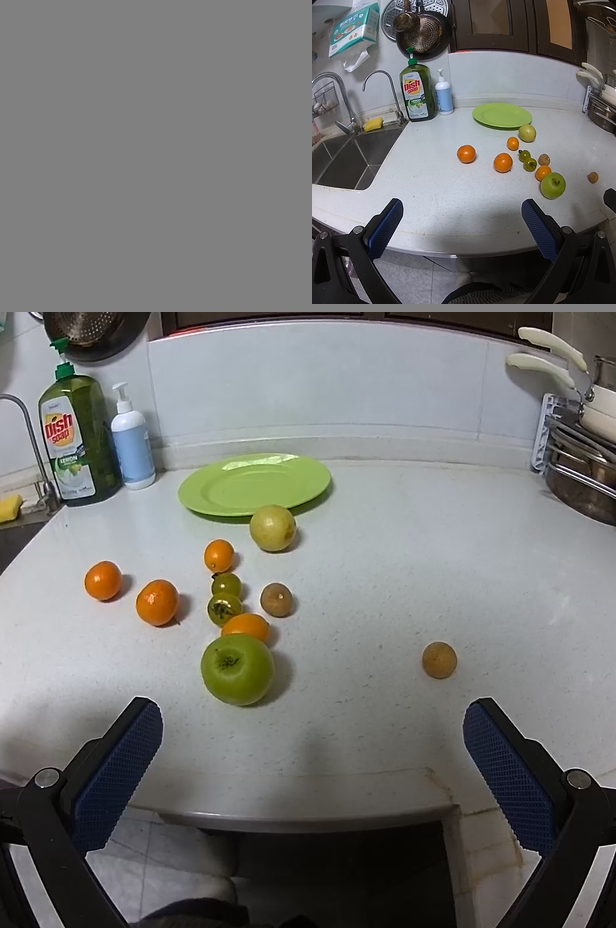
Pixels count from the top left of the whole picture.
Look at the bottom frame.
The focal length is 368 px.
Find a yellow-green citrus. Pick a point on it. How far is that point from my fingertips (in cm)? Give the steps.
Where the fingertips would meet: at (315, 691), depth ≈ 12.9 cm
Yellow-green citrus: at (273, 528), depth ≈ 37.0 cm
Forward = object depth - fingertip depth = 37.0 - 12.9 = 24.1 cm
Right of the fingertips ≈ -4.2 cm
Down from the fingertips ≈ -10.0 cm
Total distance = sqrt(forward^2 + right^2 + down^2) = sqrt(24.1^2 + (-4.2)^2 + (-10.0)^2) = 26.4 cm
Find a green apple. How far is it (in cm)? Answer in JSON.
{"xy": [238, 670], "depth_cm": 22.4}
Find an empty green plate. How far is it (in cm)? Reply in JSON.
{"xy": [256, 486], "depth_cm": 52.6}
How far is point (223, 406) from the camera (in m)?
0.568
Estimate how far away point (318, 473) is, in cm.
52.3
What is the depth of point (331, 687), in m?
0.262
